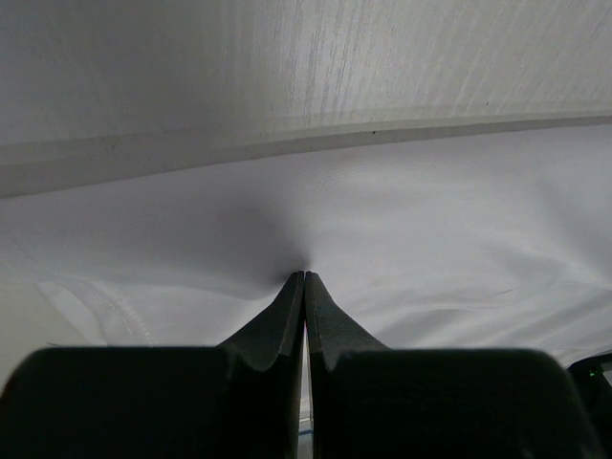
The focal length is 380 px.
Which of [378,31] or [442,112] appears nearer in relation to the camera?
[378,31]

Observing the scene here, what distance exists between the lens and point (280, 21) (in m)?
0.09

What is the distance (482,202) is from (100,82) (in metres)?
0.15

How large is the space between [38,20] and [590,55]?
0.486 ft

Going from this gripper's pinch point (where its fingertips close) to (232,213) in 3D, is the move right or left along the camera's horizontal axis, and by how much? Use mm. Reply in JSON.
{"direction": "left", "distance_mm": 26}

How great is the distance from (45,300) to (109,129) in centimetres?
9.6

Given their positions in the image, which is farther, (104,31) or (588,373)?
(588,373)

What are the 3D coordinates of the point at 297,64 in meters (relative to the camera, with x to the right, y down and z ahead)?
(-0.003, -0.045, 0.098)

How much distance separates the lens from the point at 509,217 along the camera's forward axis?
0.18 meters

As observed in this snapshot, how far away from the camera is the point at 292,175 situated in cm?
12.7

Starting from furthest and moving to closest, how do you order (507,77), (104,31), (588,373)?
(588,373), (507,77), (104,31)

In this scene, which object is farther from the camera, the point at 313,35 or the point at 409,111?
the point at 409,111

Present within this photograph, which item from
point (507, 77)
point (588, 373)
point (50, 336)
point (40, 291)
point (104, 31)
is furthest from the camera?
point (588, 373)

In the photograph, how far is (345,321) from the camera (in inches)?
3.61

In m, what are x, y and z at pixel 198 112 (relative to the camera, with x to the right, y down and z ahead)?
(-0.030, -0.034, 0.103)

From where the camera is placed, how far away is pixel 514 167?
0.489 feet

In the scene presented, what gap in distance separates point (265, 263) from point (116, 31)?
0.10 metres

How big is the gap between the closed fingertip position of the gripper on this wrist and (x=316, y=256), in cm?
1.9

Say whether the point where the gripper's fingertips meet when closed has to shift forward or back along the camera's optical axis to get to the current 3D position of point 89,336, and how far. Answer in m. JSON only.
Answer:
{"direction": "forward", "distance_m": 0.036}

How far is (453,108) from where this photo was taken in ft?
0.39

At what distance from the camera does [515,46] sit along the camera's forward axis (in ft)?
0.35

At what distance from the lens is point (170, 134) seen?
0.348 ft

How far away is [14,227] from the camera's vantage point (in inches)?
4.70

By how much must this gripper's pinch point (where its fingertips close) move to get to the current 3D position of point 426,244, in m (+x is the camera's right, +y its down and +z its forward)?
(0.058, -0.013, 0.032)

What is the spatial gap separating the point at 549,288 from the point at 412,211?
16.6 centimetres

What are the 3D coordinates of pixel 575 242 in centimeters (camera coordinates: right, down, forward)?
(15.1, 0.4, 21.0)

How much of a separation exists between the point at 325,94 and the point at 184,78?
38mm
